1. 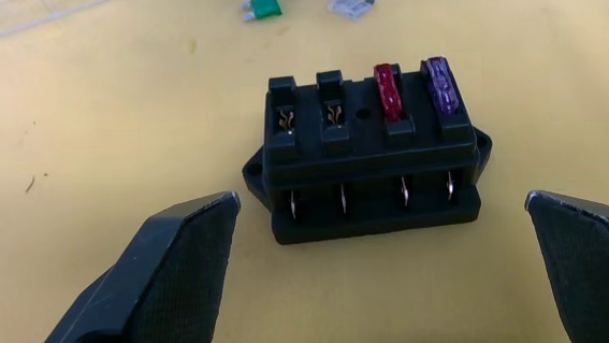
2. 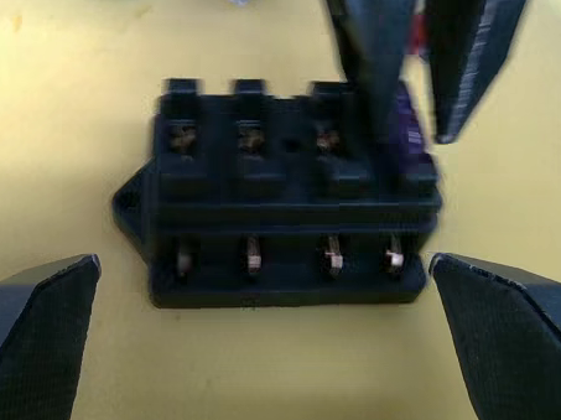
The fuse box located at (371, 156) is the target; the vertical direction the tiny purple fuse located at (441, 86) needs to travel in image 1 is down.
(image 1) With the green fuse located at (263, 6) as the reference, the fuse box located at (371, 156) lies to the right in the picture.
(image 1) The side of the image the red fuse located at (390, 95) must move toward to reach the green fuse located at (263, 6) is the left.
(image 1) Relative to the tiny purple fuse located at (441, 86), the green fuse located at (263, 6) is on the left in the image.
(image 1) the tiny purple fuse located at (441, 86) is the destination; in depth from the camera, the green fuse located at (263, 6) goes closer
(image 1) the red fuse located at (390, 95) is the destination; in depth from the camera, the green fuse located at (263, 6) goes closer
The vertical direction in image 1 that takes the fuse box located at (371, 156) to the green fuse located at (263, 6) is up.
